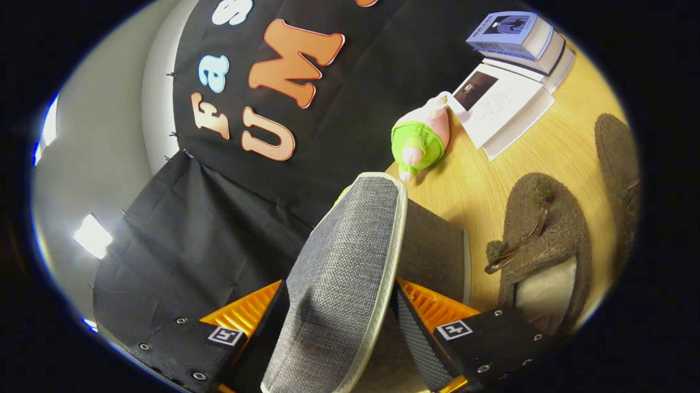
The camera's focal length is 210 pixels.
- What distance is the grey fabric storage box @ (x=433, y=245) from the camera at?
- 7.4 inches
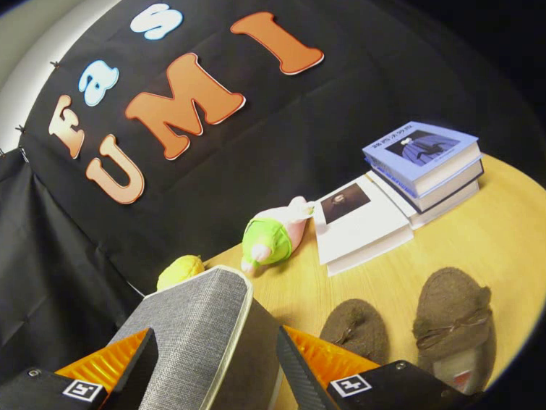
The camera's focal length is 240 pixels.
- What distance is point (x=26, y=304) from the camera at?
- 20.2 inches
